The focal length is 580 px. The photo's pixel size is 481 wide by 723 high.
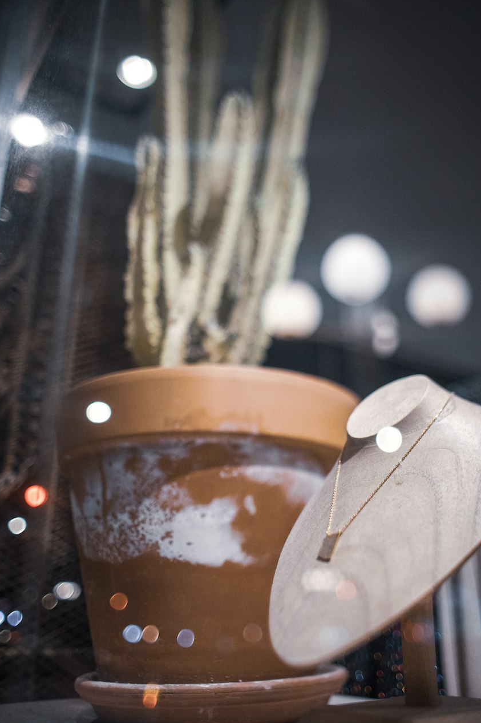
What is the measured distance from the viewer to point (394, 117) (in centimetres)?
168

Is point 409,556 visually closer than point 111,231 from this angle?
Yes

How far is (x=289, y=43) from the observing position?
0.98 meters

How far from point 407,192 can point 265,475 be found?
1.68m

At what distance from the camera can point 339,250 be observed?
1986 mm

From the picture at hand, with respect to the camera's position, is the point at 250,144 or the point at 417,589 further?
the point at 250,144

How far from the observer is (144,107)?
1.23m

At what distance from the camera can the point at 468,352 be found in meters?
2.99

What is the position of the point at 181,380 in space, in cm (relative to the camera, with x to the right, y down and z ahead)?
(-6, 2, 58)

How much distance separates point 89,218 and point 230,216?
37cm

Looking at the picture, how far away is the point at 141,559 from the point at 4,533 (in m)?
0.32

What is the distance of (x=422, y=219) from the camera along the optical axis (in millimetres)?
2169

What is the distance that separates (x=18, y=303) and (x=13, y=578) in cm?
39

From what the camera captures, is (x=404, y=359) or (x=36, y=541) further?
(x=404, y=359)

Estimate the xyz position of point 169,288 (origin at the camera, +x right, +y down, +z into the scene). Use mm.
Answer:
(-95, -97, 778)

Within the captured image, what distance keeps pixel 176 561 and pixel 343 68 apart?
1.38 m

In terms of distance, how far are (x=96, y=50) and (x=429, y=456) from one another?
75 cm

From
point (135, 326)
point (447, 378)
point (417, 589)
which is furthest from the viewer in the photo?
point (447, 378)

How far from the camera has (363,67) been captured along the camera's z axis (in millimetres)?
1501

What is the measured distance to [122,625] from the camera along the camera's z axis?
56 cm

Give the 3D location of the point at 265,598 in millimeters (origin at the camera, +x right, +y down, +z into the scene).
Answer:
(25, 233, 562)

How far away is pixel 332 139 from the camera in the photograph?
5.77 ft

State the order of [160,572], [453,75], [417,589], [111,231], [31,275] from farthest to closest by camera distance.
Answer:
[453,75], [111,231], [31,275], [160,572], [417,589]
